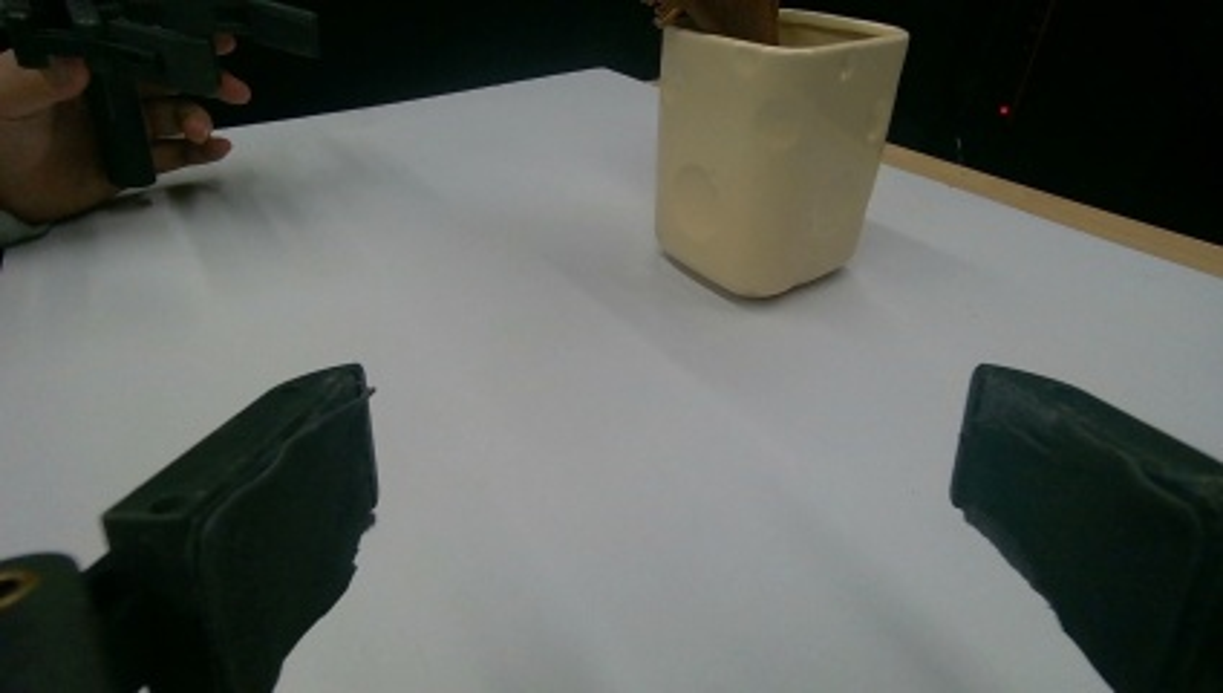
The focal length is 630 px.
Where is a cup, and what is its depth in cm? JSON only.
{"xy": [771, 142], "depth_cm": 24.3}
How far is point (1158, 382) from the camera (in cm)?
24.4
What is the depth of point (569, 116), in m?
0.526
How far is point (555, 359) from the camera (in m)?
0.258
